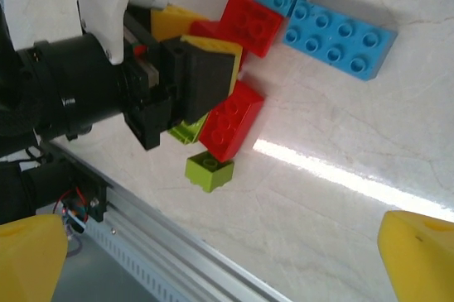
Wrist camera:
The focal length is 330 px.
Question: What length does the blue brick @ <349, 44> have?
Answer: About 2.5 inches

Question: Judging by the image, how wide do you think the blue brick @ <349, 44> is?
Answer: About 1.2 inches

Question: What's the z-distance of the small green brick @ <205, 172> from the camera?
Answer: About 11.1 inches

